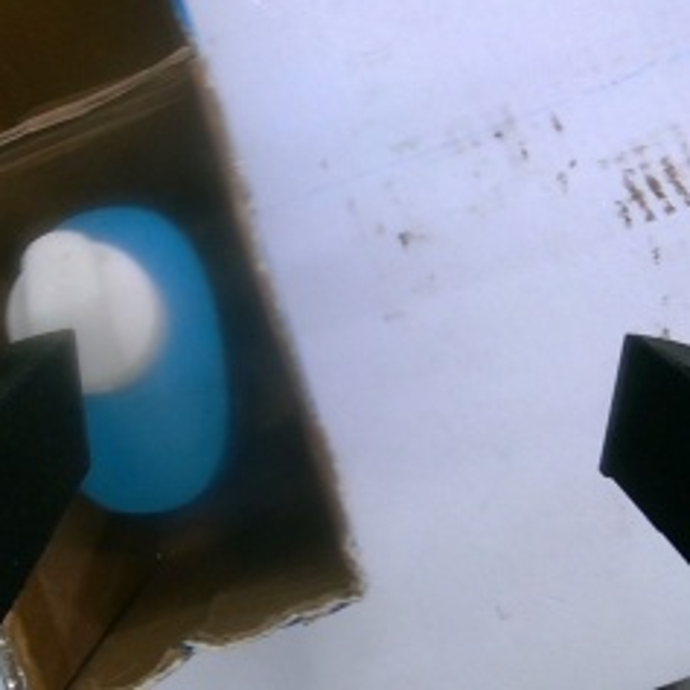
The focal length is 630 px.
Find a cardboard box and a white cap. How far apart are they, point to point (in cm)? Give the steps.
Cardboard box: at (21, 100), depth: about 32.3 cm
White cap: at (82, 289), depth: about 12.9 cm
Offset across the image: about 14.7 cm
Depth offset = 32.3 - 12.9 = 19.4 cm
Total distance = sqrt(offset across the image^2 + depth offset^2) = sqrt(14.7^2 + 19.4^2) = 24.3 cm
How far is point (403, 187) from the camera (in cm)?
33.3
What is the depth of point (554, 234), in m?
0.33
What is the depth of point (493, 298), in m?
0.33
